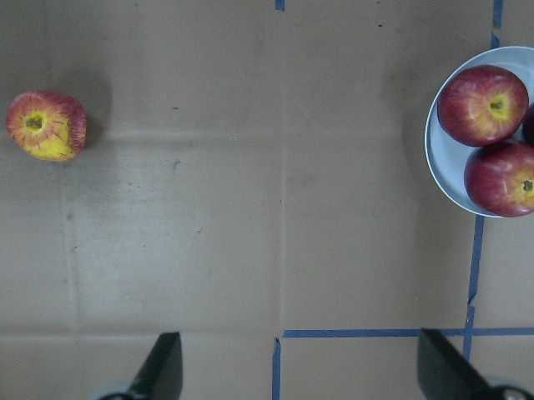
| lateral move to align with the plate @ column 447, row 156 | 19 cm right. |
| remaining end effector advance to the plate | 29 cm. |
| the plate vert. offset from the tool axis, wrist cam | 8 cm up. |
